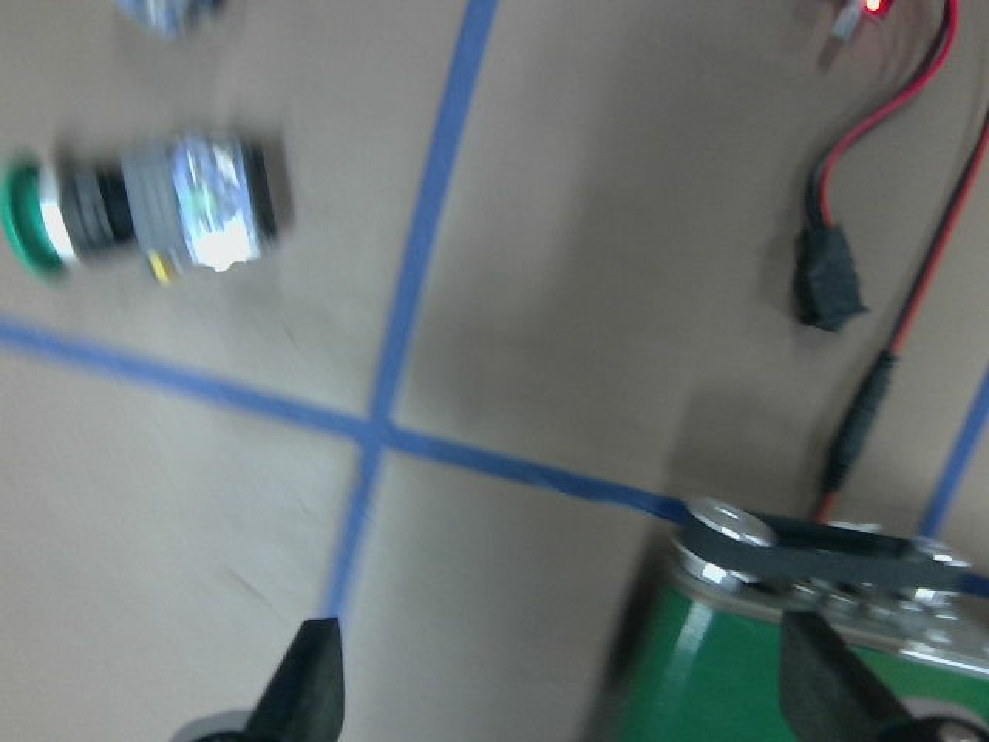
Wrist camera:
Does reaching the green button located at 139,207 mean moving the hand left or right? left
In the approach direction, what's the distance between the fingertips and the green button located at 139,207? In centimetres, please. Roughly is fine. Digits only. 8
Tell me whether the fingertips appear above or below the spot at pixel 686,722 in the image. above
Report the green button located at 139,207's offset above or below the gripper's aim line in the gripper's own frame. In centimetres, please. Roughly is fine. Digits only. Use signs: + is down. -10
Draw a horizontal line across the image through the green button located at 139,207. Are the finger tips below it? yes
